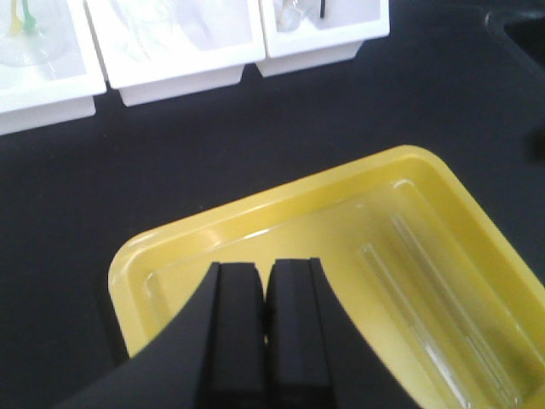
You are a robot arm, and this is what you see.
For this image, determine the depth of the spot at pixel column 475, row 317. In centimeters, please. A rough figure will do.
37 cm
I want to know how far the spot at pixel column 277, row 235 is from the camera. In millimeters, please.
385 mm
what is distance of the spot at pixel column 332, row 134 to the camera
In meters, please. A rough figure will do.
0.46 m
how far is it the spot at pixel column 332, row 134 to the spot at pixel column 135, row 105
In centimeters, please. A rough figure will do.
21 cm
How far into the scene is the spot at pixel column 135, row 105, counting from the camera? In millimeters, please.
439 mm
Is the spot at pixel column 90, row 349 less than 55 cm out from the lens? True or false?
true
